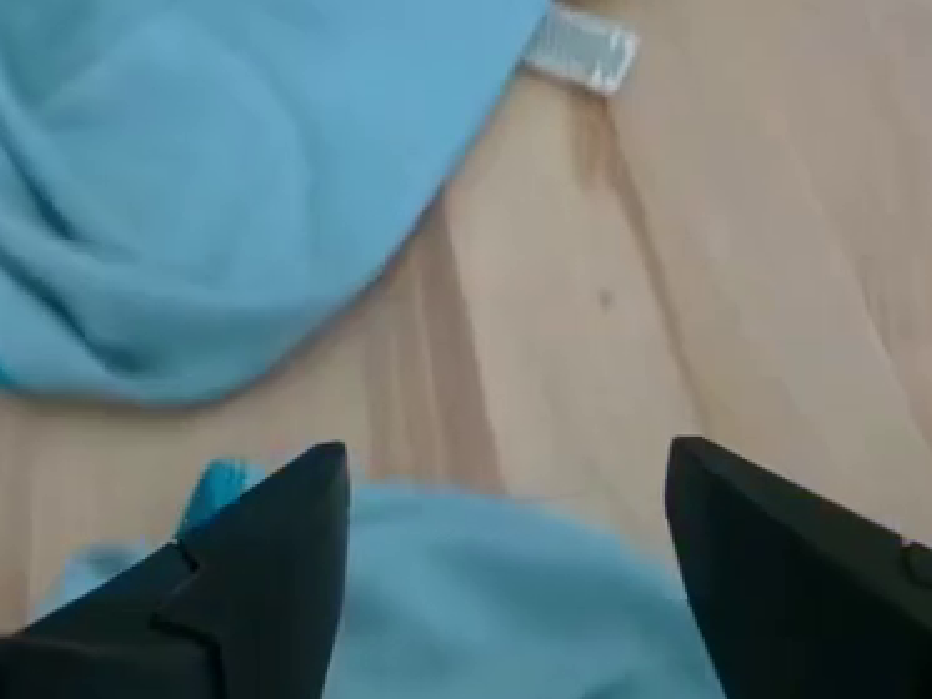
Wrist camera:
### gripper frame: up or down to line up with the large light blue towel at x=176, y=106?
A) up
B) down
A

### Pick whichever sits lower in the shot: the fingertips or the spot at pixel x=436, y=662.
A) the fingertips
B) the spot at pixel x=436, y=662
B

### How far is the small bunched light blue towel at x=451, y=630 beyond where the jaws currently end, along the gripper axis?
0.6 in

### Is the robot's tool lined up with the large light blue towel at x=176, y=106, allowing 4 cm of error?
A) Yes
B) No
B

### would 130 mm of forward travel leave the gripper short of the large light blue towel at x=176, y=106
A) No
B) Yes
A

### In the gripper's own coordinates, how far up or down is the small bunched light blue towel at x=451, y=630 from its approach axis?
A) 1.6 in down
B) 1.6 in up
A

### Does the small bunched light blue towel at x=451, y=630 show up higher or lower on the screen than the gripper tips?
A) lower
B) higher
A

